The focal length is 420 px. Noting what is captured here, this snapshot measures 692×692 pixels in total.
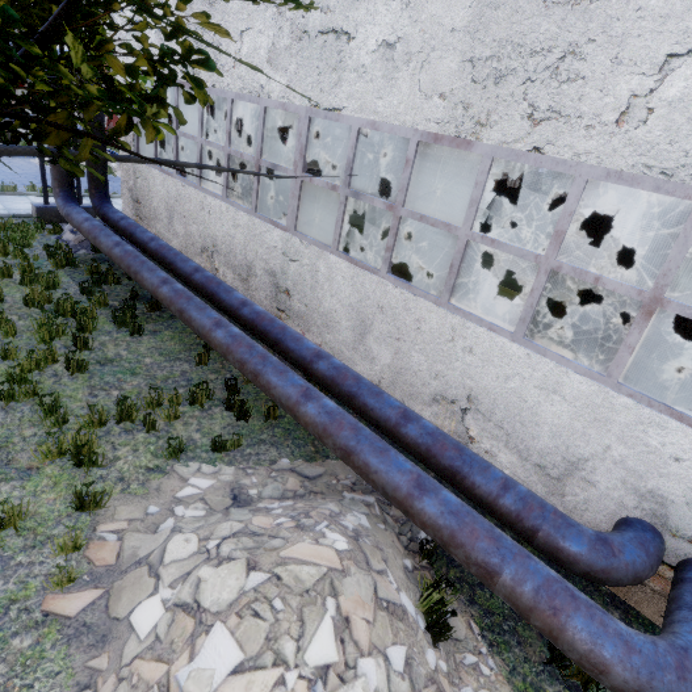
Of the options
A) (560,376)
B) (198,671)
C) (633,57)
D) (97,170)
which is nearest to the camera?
(198,671)

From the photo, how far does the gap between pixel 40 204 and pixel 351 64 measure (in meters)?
12.9

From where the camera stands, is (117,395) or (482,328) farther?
(117,395)

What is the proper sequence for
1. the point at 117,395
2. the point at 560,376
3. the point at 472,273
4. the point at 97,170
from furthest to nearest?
the point at 97,170
the point at 472,273
the point at 117,395
the point at 560,376

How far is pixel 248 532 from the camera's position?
4939 millimetres

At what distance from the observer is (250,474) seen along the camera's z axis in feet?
21.6

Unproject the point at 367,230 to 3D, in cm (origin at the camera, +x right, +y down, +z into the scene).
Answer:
(47, -252, 897)

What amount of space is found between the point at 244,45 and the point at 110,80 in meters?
6.83

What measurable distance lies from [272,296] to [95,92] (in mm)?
6846

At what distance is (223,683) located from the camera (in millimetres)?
3626

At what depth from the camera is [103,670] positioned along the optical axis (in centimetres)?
419

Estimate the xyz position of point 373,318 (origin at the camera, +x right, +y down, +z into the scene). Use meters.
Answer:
(0.53, -0.54, 7.87)

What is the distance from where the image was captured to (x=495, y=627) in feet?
17.1

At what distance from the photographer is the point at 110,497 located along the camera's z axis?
18.5 ft

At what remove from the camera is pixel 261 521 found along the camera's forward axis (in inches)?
204

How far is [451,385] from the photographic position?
7.00m

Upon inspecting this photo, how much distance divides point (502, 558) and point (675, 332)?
13.0 meters

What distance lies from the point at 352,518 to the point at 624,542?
327 centimetres

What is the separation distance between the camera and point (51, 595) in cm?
471

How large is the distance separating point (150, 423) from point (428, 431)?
442cm

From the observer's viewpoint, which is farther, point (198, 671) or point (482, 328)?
point (482, 328)

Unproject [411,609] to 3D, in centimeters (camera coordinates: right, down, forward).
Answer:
(74, 293, 481)

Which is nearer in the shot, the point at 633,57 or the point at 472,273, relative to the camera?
the point at 633,57
